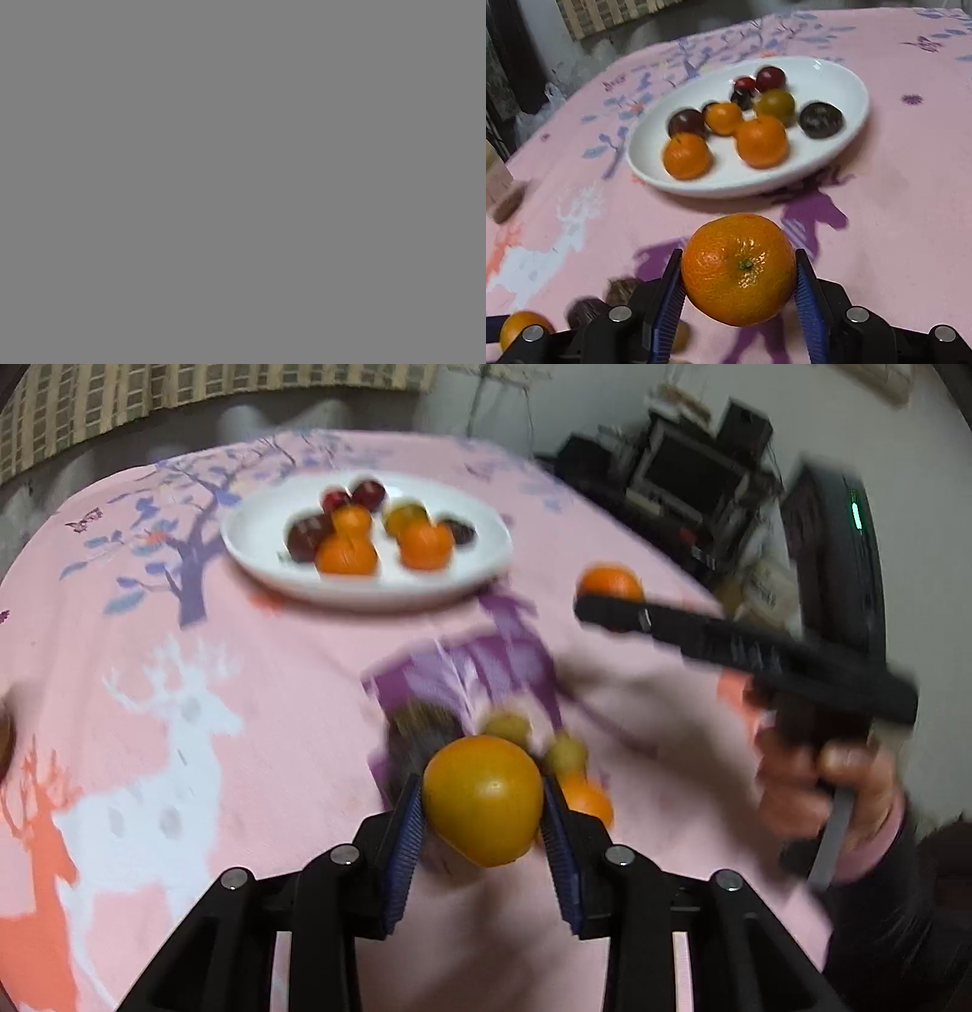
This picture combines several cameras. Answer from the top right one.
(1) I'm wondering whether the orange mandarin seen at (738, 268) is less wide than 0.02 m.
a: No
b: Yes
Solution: a
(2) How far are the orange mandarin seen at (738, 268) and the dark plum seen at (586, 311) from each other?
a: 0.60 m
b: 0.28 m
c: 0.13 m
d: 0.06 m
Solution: c
